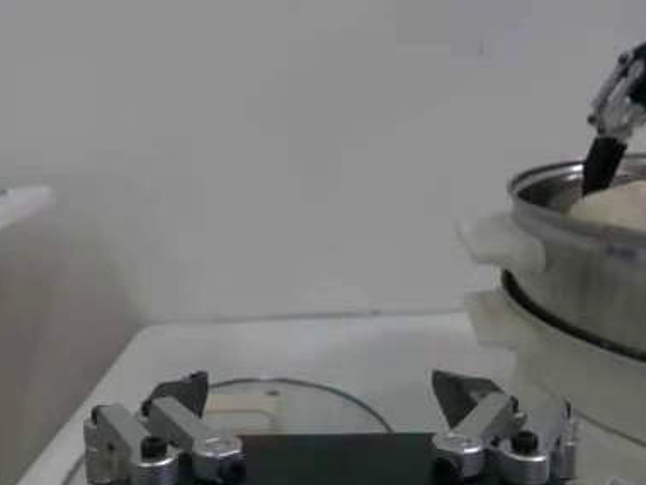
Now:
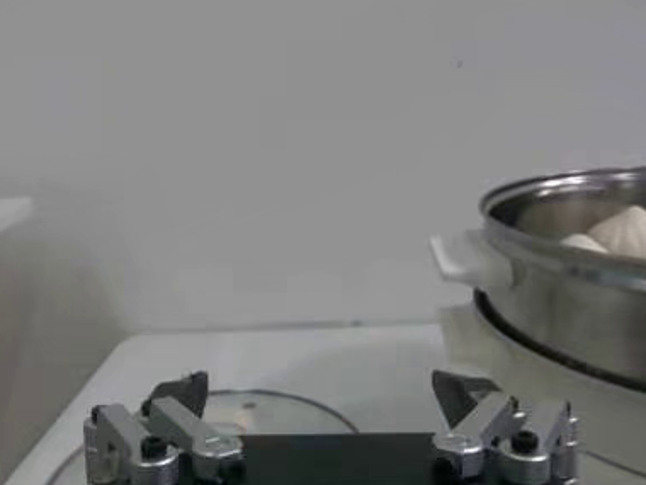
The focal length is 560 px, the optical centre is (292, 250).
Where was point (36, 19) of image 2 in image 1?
[54, 7]
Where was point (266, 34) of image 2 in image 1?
[284, 20]
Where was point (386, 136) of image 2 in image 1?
[406, 123]
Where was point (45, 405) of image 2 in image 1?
[64, 395]
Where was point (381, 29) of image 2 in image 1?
[401, 14]
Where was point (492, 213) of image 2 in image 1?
[520, 195]
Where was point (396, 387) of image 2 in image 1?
[418, 374]
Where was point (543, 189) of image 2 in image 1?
[572, 174]
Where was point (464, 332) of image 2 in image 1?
[493, 316]
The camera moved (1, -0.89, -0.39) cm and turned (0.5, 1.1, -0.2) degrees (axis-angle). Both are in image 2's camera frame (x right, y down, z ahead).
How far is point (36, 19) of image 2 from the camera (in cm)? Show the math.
Match in image 1: (54, 7)
Lens distortion: small
Corrected for the turn = (54, 7) rotated by (-0.5, -1.1, 0.2) degrees = (43, 10)
Shift in y = 10 - 19 = -9 px, too small to triangulate
Depth ~ 66.5 cm
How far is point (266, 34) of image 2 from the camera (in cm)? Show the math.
Match in image 1: (284, 20)
Lens distortion: small
Corrected for the turn = (284, 20) rotated by (-0.5, -1.1, 0.2) degrees = (274, 26)
Shift in x = 274 - 266 = 8 px, too small to triangulate
Depth ~ 65.3 cm
